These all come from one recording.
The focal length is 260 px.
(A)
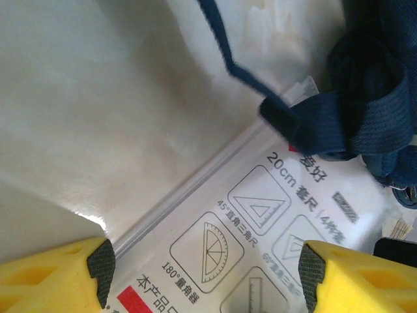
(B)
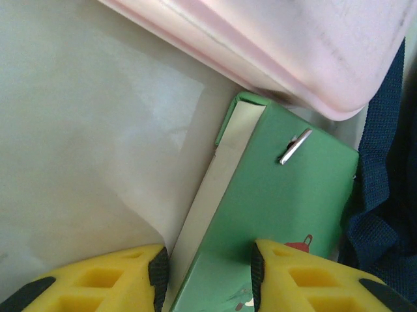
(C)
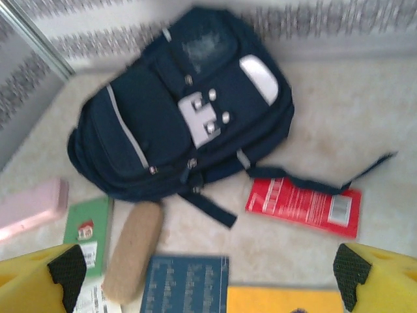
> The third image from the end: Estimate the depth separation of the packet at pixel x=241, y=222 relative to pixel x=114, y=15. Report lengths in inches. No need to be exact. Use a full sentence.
The depth of the packet at pixel x=241, y=222 exceeds that of pixel x=114, y=15 by 2in.
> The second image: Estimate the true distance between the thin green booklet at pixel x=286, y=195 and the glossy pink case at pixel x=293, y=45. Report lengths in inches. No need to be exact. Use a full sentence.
Going straight from the thin green booklet at pixel x=286, y=195 to the glossy pink case at pixel x=293, y=45 covers 2in.
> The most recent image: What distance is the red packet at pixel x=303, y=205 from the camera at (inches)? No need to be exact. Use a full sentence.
The red packet at pixel x=303, y=205 lies at roughly 15in from the camera.
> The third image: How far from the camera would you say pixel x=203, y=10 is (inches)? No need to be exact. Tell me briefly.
Measured from the camera, pixel x=203, y=10 is 21in away.
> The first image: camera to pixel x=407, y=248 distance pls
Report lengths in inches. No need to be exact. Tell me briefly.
The z-distance from the camera to pixel x=407, y=248 is 6in.
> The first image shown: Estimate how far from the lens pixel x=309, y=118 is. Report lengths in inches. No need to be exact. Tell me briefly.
The camera is separated from pixel x=309, y=118 by 4in.
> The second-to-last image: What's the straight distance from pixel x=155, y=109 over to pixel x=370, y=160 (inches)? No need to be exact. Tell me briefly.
distance from pixel x=155, y=109 to pixel x=370, y=160 is roughly 4in
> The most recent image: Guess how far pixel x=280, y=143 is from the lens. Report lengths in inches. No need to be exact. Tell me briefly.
The distance from the camera to pixel x=280, y=143 is 19in.
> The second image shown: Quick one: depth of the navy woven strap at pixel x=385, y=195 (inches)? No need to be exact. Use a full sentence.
Seen from the camera, the navy woven strap at pixel x=385, y=195 lies at a depth of 4in.
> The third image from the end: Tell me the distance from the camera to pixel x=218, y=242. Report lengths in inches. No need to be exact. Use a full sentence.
Relative to the camera, pixel x=218, y=242 sits at a depth of 5in.
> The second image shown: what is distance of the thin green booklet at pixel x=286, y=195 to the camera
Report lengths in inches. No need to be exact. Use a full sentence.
The thin green booklet at pixel x=286, y=195 lies at roughly 3in from the camera.
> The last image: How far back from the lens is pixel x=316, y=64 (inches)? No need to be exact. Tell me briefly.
Pixel x=316, y=64 appears at a camera distance of 22in.
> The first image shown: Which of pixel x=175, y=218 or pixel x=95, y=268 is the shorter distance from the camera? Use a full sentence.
Of pixel x=175, y=218 and pixel x=95, y=268, the lower depth value goes to pixel x=95, y=268.
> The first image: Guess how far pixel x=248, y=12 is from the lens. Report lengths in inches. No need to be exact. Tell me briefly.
The range from the camera to pixel x=248, y=12 is 4in.
